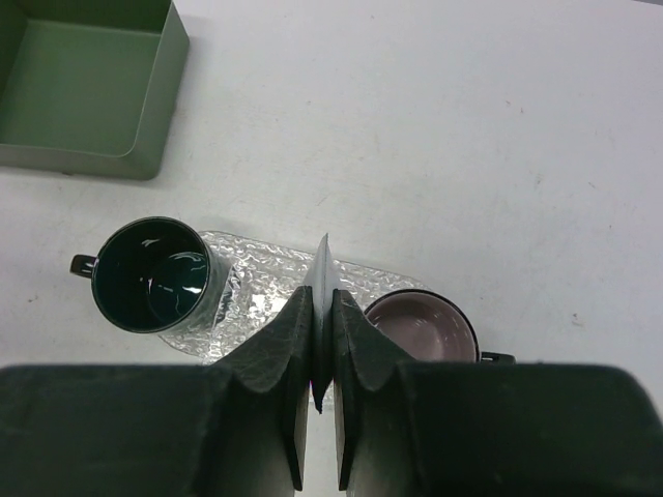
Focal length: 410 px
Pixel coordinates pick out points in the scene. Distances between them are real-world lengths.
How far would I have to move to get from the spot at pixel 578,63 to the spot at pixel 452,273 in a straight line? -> Estimated: 11.1 in.
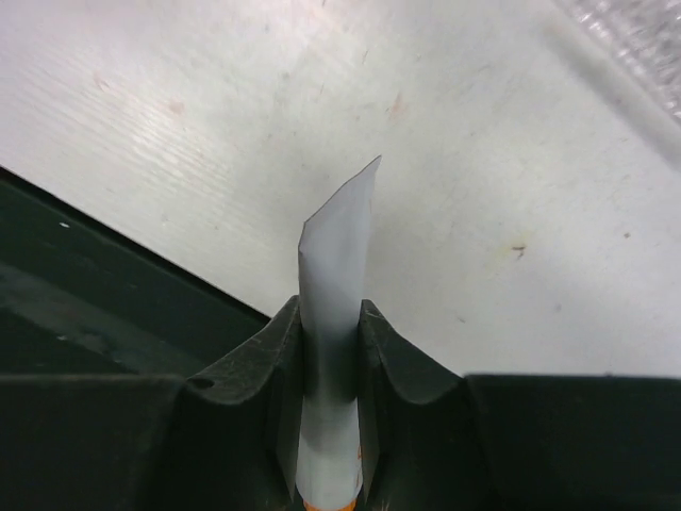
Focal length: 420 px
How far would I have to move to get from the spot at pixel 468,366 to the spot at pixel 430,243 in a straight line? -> Estimated: 3.3 in.
